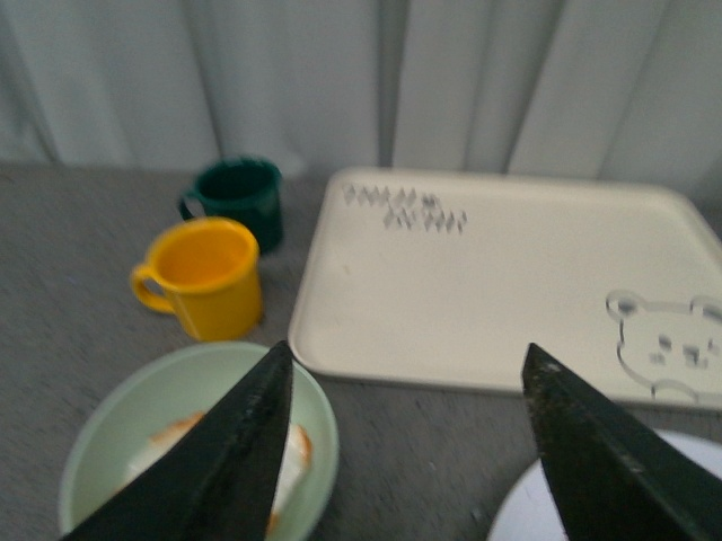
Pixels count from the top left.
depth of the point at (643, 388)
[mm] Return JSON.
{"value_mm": 330}
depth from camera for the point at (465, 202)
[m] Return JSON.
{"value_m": 0.502}
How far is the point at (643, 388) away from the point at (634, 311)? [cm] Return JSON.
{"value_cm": 8.3}
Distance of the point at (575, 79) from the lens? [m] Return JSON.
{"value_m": 0.415}
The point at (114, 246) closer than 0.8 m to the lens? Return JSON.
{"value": true}
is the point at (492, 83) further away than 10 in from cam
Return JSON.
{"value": true}
